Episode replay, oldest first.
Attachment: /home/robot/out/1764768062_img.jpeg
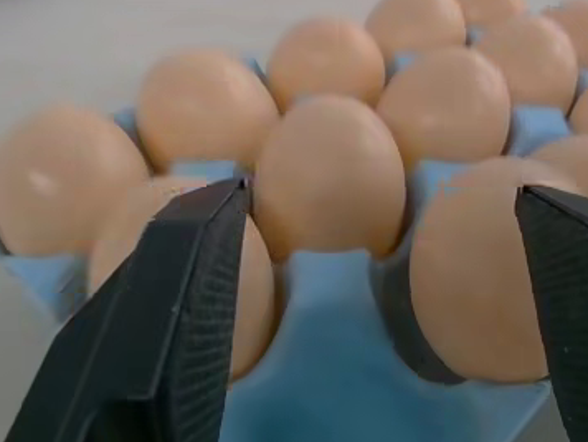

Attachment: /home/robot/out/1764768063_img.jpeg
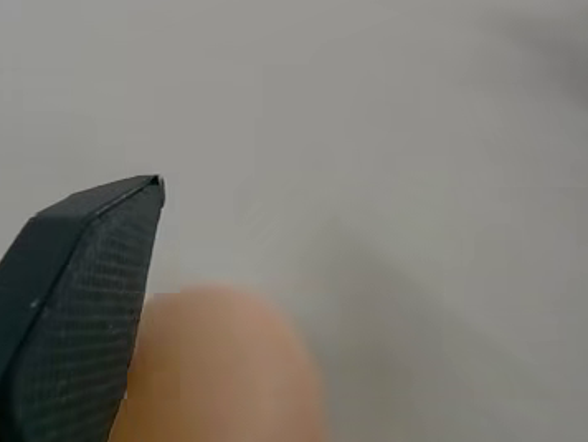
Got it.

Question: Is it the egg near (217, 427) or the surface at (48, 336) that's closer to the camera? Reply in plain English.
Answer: Should be the surface at (48, 336).

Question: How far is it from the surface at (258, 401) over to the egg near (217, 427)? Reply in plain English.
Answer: Approximately 0.3 in.

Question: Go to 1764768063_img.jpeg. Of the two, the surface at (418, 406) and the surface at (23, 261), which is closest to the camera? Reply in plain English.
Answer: The surface at (23, 261) is the nearer one.

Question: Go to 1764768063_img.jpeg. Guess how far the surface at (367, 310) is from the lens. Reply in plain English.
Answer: The camera is 5.5 in from the surface at (367, 310).

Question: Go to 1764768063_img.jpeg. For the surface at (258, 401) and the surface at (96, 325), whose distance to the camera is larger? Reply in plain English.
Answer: The surface at (258, 401) is the farther one.

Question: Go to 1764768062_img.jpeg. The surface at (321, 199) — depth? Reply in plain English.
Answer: 5.7 in from the camera.

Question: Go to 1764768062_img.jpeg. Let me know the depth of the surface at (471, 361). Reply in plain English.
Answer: The surface at (471, 361) sits about 5.0 in away.

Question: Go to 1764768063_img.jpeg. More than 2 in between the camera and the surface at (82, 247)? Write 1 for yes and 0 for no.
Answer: 1

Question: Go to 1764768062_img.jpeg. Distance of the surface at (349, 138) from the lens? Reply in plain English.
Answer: It's 6.0 in away.

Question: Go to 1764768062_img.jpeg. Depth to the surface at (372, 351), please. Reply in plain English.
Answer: 5.0 in or so.

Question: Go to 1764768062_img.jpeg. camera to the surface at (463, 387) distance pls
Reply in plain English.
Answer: I'd estimate 4.9 in.

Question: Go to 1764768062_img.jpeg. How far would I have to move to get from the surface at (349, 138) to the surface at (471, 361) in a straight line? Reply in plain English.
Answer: It comes to 2.2 in.

